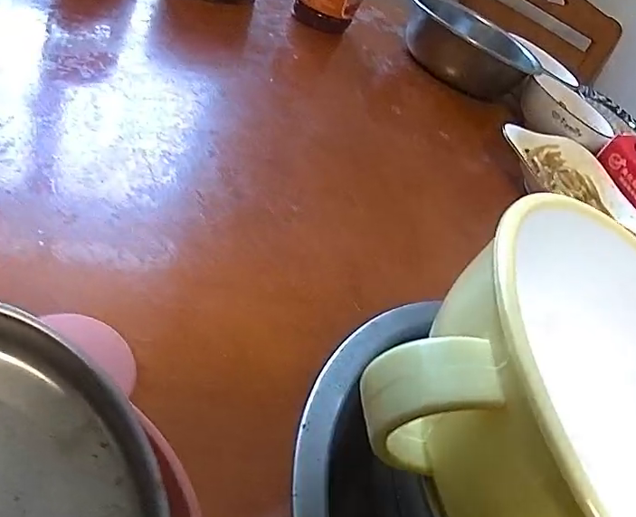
[request] Depth estimate for the round wooden table near 133,170, please. Give it in m.
[reply] 0.291
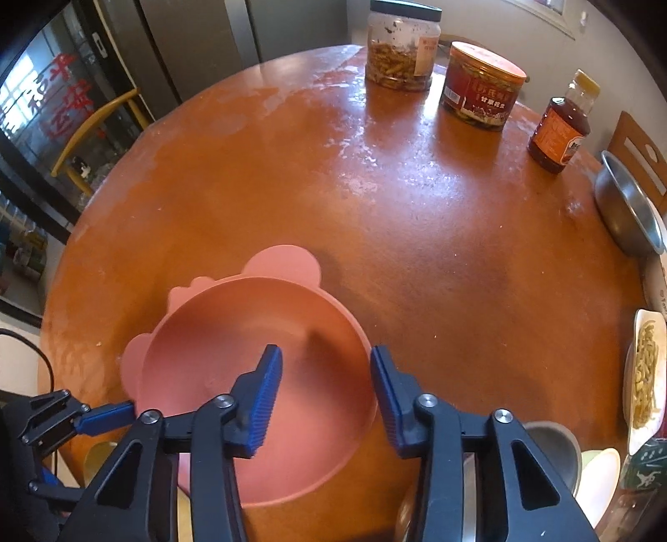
[request] Depth estimate for the point at 257,356, please. Give it in m.
[reply] 0.156
